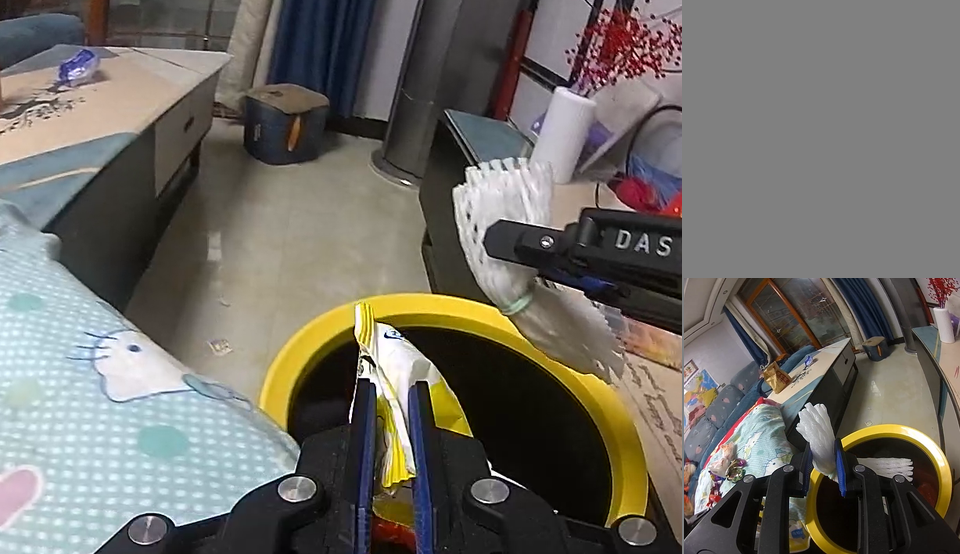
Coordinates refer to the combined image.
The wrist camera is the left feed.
Estimate how far from the lens the yellow-rimmed trash bin at (618,430) is.

29.8 cm.

Estimate how far from the lens the point at (660,335) is.

51.5 cm.

Estimate how far from the lens the cartoon-print cloth at (28,358) is.

20.2 cm.

Estimate how far from the lens the point at (263,266) is.

125.3 cm.

Estimate how far from the lens the foam sleeve at (504,202) is.

21.5 cm.

